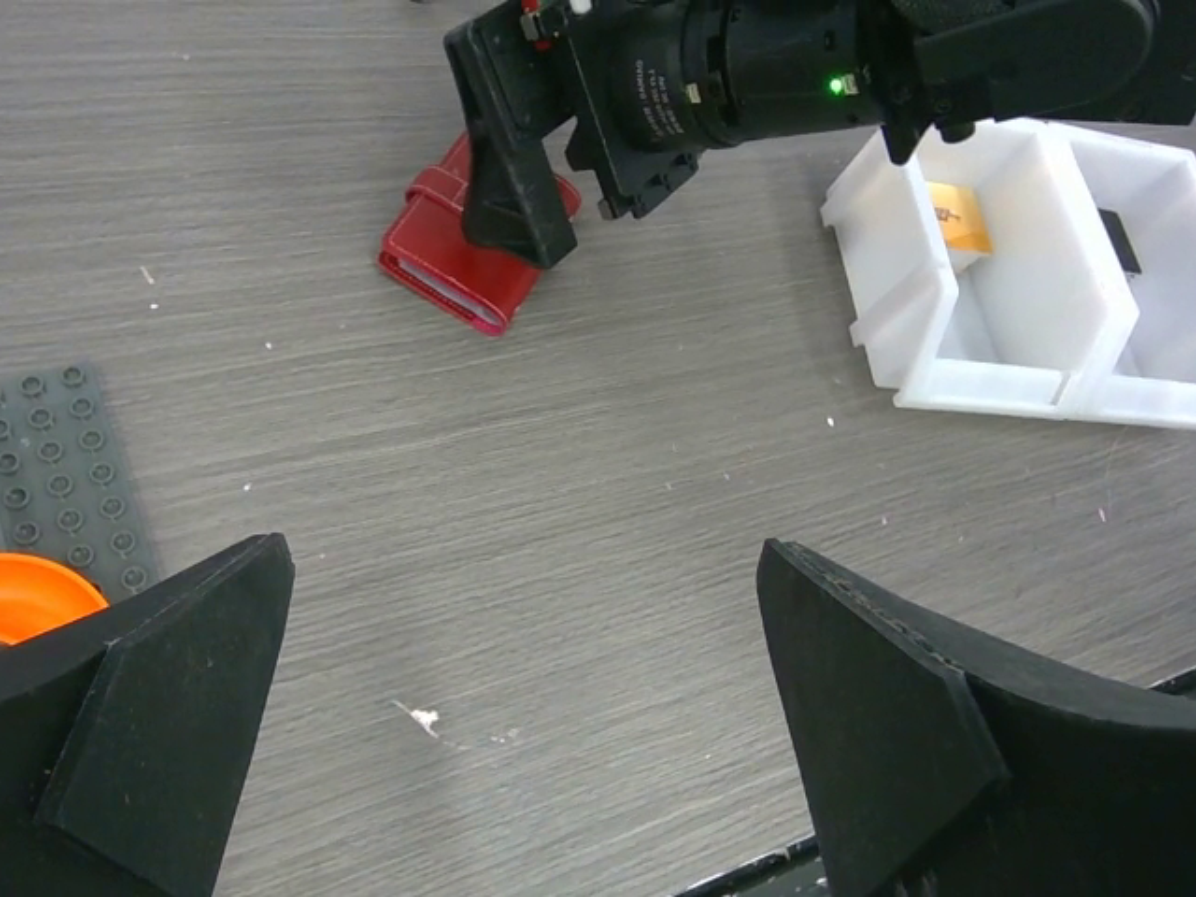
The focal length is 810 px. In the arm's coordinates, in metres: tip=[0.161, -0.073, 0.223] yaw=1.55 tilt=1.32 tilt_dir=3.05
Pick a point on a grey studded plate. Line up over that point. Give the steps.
Grey studded plate: pixel (55, 466)
Where the gripper would land: (395, 704)
Gap right in the image: about -0.148 m
Gap up in the image: about 0.090 m
Image right, in the arm's axes = (cos(yaw), sin(yaw)) = (cos(1.55), sin(1.55)) = (0.021, 1.000)
Image up, in the arm's axes = (-sin(yaw), cos(yaw)) = (-1.000, 0.021)
Move = gap right * image right + gap up * image up = -0.148 * (0.021, 1.000) + 0.090 * (-1.000, 0.021) = (-0.093, -0.146) m
Goal = tip + move = (0.161, -0.073) + (-0.093, -0.146) = (0.068, -0.219) m
Length of the move = sqrt((-0.093)^2 + (-0.146)^2) = 0.173 m
Lined up already (within 0.02 m)? 0.173 >= 0.02, so no
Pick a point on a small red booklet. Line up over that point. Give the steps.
Small red booklet: pixel (462, 264)
Where the gripper would land: (395, 704)
Gap right in the image: about 0.017 m
Gap up in the image: about 0.211 m
Image right, in the arm's axes = (cos(yaw), sin(yaw)) = (cos(1.55), sin(1.55)) = (0.021, 1.000)
Image up, in the arm's axes = (-sin(yaw), cos(yaw)) = (-1.000, 0.021)
Move = gap right * image right + gap up * image up = 0.017 * (0.021, 1.000) + 0.211 * (-1.000, 0.021) = (-0.211, 0.021) m
Goal = tip + move = (0.161, -0.073) + (-0.211, 0.021) = (-0.050, -0.052) m
Length of the move = sqrt((-0.211)^2 + 0.021^2) = 0.212 m
Lined up already (within 0.02 m)? 0.212 >= 0.02, so no
